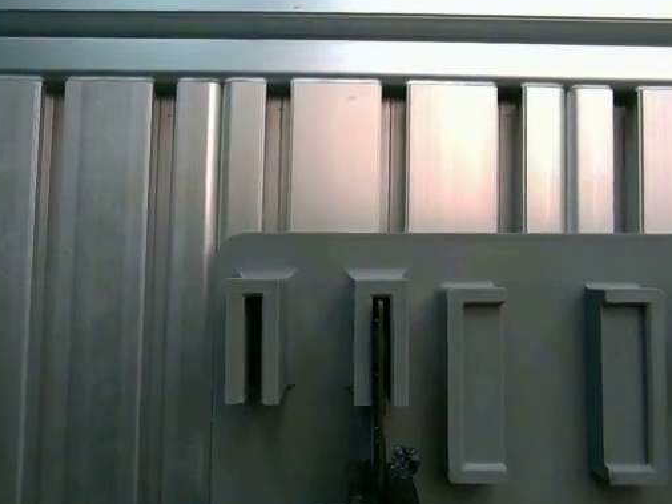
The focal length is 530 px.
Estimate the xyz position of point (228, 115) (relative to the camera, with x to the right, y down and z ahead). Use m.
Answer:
(-0.037, -0.047, 0.179)

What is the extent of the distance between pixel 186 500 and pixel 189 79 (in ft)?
0.47

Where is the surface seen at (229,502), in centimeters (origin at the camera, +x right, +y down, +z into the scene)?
(-3.5, 8.2, 17.2)

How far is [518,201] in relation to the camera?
7.09 inches

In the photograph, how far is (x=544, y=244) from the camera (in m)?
0.17

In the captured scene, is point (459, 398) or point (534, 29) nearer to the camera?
point (459, 398)

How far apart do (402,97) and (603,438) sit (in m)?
0.13

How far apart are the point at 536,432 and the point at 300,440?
0.250ft

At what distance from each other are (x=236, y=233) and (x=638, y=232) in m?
0.14

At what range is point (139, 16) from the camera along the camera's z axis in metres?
0.18

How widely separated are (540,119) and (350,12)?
75 millimetres

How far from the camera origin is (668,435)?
0.17m

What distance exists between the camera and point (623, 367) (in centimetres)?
16.5

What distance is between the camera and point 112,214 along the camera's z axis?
0.581 ft

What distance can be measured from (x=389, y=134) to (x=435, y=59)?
0.03 m

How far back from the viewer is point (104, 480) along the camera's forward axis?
17.5 centimetres

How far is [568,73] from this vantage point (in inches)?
7.12

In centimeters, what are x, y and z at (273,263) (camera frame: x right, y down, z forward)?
(-2.0, 0.4, 17.2)

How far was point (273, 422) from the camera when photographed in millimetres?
172
